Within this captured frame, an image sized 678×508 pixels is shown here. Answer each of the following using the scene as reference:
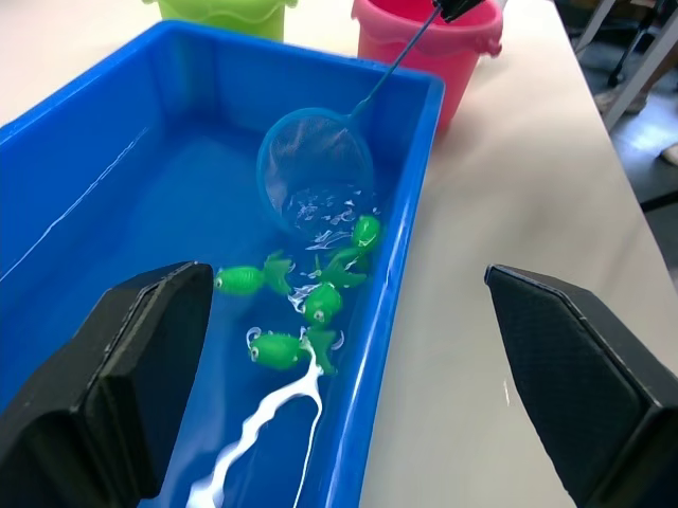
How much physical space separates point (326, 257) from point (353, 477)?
123mm

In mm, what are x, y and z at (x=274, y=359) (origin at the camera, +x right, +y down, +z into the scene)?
(-27, 43, 172)

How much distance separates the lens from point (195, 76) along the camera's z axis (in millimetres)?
276

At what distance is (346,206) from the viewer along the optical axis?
0.238m

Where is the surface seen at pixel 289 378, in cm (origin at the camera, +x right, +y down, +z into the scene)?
(-2.1, 5.3, 17.8)

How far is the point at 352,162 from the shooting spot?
0.787ft

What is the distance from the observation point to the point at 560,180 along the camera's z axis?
0.318 meters

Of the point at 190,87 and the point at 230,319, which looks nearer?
the point at 230,319

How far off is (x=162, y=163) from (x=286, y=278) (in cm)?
13.2

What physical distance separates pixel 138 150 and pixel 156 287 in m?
0.221

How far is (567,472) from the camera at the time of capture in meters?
0.067

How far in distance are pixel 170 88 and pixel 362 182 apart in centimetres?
14.5

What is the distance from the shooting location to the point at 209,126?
0.296 metres

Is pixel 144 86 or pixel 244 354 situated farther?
pixel 144 86

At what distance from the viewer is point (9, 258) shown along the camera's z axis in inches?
7.41

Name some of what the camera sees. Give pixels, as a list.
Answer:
- pink bucket (429,55)

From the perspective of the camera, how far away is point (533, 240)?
0.889 feet

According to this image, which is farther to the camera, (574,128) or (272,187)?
(574,128)
